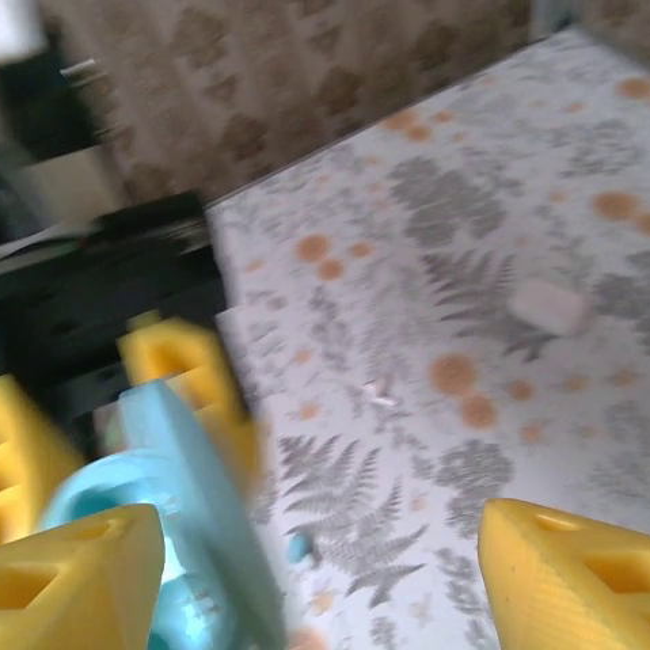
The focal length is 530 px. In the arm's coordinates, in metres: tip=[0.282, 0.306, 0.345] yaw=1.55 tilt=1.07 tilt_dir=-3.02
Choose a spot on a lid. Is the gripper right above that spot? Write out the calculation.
Lid: pixel (196, 501)
Where the gripper would land: (438, 647)
Error right in the picture ≈ -0.030 m
Error up in the picture ≈ 0.009 m
Picture right, in the arm's axes = (cos(yaw), sin(yaw)) = (cos(1.55), sin(1.55)) = (0.021, 1.000)
Picture up, in the arm's axes = (-sin(yaw), cos(yaw)) = (-1.000, 0.021)
Move = error right * picture right + error up * picture up = -0.030 * (0.021, 1.000) + 0.009 * (-1.000, 0.021) = (-0.010, -0.030) m
Goal = tip + move = (0.282, 0.306) + (-0.010, -0.030) = (0.272, 0.276) m
Length of the move = sqrt((-0.010)^2 + (-0.030)^2) = 0.032 m
Lined up (within 0.02 m)? 0.032 >= 0.02, so no
